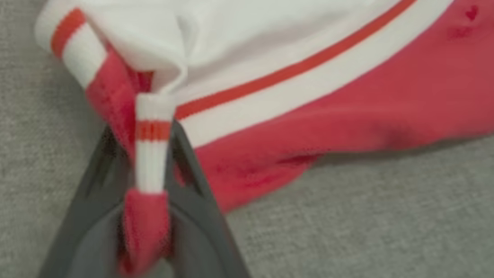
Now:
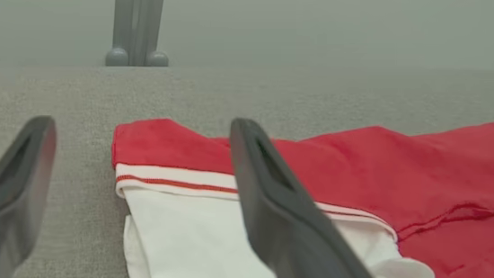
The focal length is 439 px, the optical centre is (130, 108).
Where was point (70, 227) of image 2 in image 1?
out of view
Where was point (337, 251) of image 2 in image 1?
on the gripper
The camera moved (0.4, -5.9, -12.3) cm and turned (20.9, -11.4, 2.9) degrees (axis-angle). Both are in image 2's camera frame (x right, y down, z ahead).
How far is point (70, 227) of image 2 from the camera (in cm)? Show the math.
Match in image 1: out of view, so can't triangulate
Depth by eye ≈ 25.6 cm
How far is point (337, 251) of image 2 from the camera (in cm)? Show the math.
Match in image 1: it moves with the camera, so can't triangulate
Depth by eye ≈ 7.0 cm
